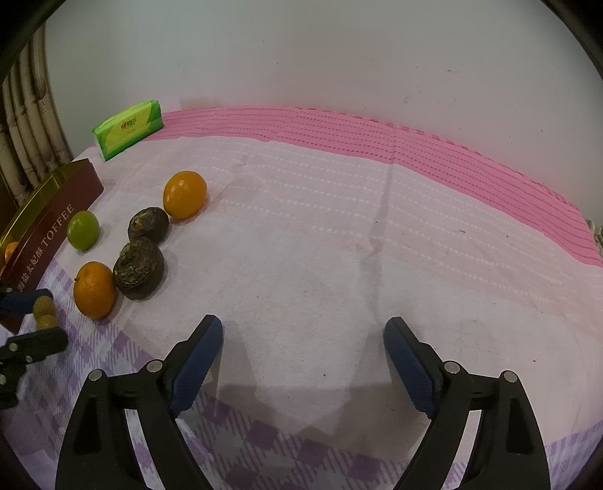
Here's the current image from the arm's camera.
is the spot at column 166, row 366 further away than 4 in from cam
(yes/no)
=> no
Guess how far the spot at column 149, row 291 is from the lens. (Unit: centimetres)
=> 12.5 cm from the camera.
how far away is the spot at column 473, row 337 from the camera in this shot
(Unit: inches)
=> Roughly 4.4 in from the viewpoint.
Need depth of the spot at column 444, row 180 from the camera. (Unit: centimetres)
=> About 21.6 cm.
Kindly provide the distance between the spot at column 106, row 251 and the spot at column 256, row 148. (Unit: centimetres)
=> About 19.2 cm apart.
